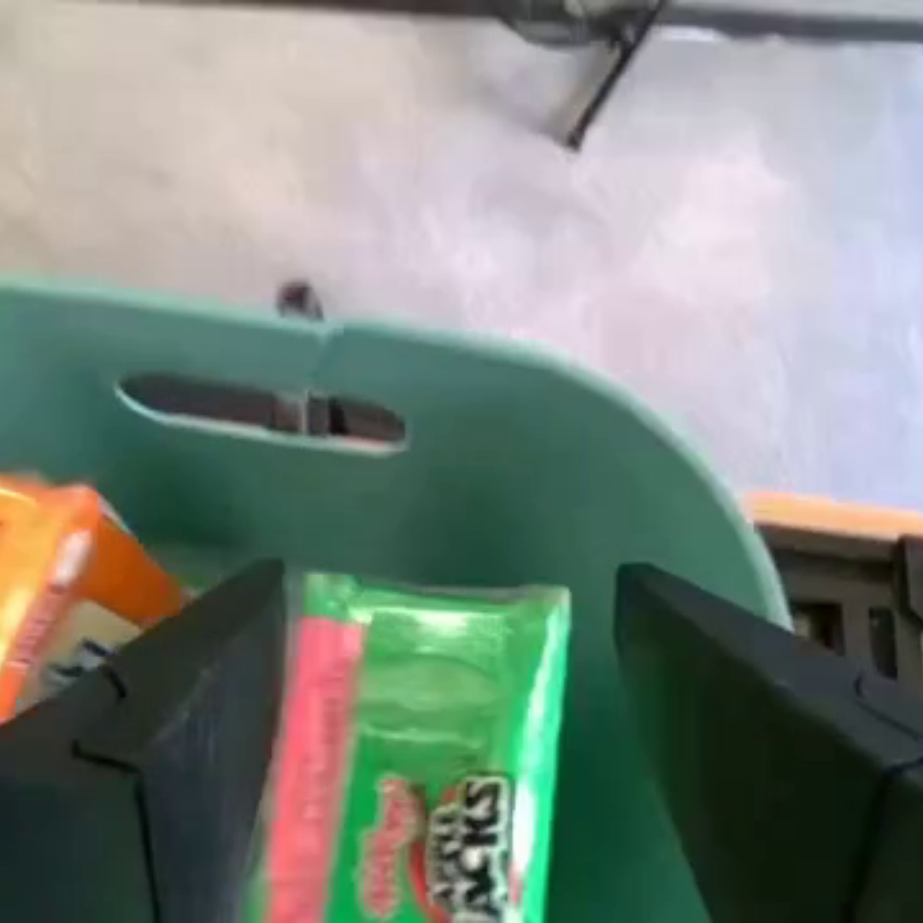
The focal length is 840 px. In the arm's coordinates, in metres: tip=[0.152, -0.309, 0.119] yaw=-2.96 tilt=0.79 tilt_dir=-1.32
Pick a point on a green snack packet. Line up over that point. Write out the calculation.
Green snack packet: at (424, 773)
Spot straight below the gripper: (459, 610)
Offset right in the picture ≈ -0.006 m
Offset up in the picture ≈ -0.021 m
Picture right, in the arm's axes = (cos(yaw), sin(yaw)) = (cos(-2.96), sin(-2.96)) = (-0.984, -0.181)
Picture up, in the arm's axes = (-sin(yaw), cos(yaw)) = (0.181, -0.984)
Move = offset right · picture right + offset up · picture up = -0.006 · (-0.984, -0.181) + (-0.021) · (0.181, -0.984) = (0.002, 0.022) m
New position = tip + move = (0.152, -0.309) + (0.002, 0.022) = (0.154, -0.287) m
Length of the move = √(0.002² + 0.022²) = 0.022 m
Already lined up (within 0.02 m)? 0.022 ≥ 0.02, so no
